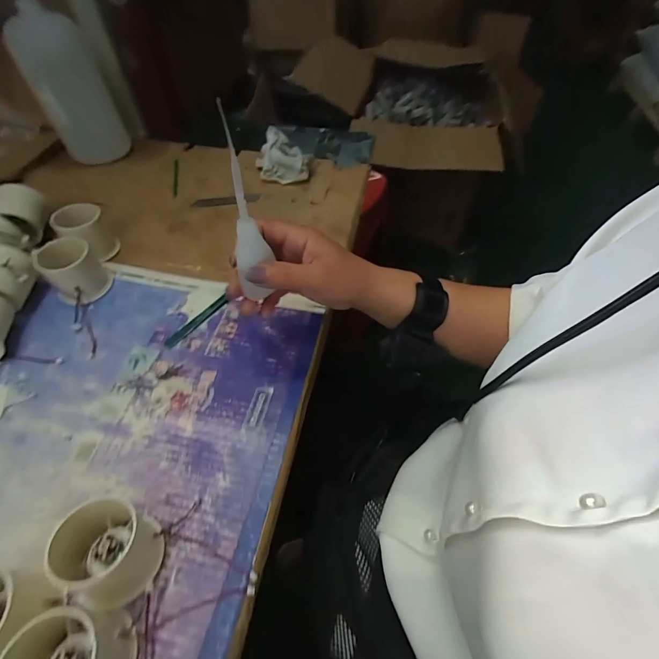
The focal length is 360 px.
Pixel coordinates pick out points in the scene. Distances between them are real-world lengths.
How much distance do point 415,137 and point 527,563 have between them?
1352 millimetres

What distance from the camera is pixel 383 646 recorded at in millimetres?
326

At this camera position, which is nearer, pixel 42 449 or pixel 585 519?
pixel 585 519

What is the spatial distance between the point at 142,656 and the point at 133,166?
0.626m

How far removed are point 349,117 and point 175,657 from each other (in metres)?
1.390

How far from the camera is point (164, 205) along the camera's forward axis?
525mm

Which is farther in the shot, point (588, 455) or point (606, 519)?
point (588, 455)

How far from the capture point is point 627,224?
26.2cm

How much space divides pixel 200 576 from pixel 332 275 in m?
0.242

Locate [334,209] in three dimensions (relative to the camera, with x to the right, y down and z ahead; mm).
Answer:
(7, -173, 518)

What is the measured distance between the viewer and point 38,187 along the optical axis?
55.3 centimetres

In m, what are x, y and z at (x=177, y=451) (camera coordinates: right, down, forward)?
(-0.130, 0.104, 0.307)

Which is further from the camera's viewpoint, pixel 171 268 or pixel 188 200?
pixel 188 200

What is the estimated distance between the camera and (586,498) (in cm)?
16.7

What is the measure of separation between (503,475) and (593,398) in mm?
66

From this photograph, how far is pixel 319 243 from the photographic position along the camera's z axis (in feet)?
0.990

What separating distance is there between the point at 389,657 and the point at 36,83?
79.7 cm

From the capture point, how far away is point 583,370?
7.84 inches

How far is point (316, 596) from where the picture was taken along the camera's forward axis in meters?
0.355

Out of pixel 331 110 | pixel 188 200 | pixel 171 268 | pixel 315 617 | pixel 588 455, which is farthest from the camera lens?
pixel 331 110

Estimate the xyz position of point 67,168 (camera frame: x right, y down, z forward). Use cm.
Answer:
(-40.9, -25.2, 56.4)

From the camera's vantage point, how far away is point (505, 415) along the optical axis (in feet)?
0.746

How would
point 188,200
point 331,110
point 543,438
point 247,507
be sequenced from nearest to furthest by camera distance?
point 543,438, point 247,507, point 188,200, point 331,110
